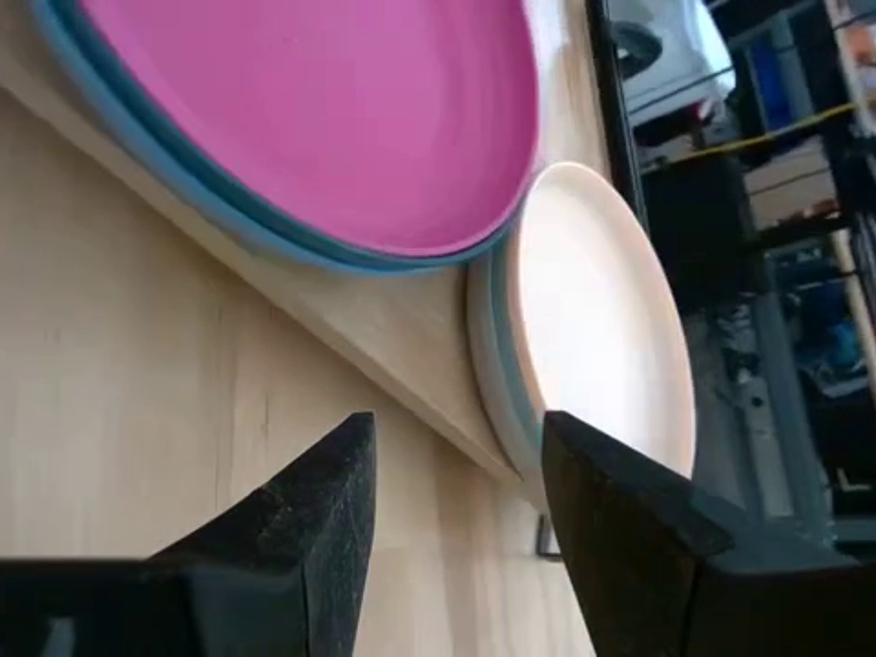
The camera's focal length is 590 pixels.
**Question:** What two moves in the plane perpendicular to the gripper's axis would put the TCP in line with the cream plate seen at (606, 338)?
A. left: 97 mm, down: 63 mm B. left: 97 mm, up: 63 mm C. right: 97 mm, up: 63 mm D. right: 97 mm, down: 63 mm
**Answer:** D. right: 97 mm, down: 63 mm

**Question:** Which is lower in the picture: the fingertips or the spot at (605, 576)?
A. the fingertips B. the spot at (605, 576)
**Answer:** B. the spot at (605, 576)

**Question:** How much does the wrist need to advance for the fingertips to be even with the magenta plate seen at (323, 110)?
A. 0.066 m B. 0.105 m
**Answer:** B. 0.105 m

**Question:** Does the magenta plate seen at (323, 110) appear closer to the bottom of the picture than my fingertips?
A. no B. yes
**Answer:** A. no

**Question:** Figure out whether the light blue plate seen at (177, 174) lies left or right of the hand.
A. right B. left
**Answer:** B. left

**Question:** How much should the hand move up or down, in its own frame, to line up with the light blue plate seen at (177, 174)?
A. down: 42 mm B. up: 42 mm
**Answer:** B. up: 42 mm

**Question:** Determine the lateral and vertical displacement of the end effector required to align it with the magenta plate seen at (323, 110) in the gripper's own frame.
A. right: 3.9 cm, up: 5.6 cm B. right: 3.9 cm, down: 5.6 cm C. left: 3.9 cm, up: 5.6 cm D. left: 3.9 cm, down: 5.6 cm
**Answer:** C. left: 3.9 cm, up: 5.6 cm

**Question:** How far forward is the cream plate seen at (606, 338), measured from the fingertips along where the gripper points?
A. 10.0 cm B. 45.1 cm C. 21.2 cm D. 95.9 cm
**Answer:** C. 21.2 cm

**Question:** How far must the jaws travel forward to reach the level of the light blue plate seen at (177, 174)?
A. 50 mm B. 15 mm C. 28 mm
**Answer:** A. 50 mm

